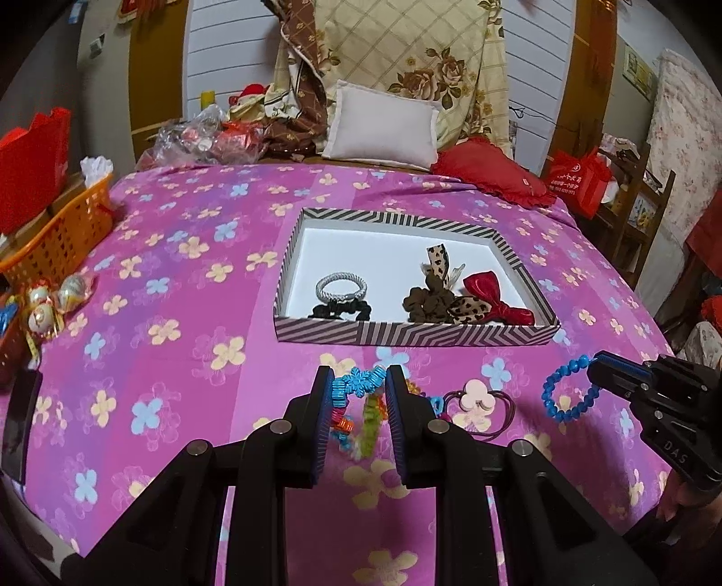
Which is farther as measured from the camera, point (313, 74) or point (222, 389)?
point (313, 74)

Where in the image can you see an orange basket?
(59, 244)

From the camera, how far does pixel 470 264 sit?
0.40 meters

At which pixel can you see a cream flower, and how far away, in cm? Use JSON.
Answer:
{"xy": [481, 397], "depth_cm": 23.3}

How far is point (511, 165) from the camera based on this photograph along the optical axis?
73.2 centimetres

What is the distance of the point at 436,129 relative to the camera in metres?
0.92

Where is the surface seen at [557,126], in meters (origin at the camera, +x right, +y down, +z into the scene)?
(0.973, -0.878, 0.908)

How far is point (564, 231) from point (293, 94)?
38.83 inches

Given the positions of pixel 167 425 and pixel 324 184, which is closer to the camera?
pixel 167 425

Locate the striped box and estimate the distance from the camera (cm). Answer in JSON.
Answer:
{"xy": [406, 332], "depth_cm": 25.7}

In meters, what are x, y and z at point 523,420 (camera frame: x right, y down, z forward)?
(0.160, 0.116, 0.222)

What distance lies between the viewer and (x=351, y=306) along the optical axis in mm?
294

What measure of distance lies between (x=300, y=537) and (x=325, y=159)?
0.96 meters

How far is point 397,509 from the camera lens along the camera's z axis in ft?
0.54

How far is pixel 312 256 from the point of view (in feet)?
1.21

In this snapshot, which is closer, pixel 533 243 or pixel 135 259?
pixel 135 259

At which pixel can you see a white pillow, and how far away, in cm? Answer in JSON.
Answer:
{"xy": [384, 129], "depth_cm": 83.4}

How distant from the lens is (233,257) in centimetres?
35.4

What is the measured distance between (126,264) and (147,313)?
0.408 ft

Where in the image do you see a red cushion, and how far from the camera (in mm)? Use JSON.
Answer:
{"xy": [492, 176], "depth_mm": 712}

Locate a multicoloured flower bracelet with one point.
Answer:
[357,383]

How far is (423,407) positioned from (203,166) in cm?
86.4

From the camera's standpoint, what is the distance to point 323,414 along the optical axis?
92mm
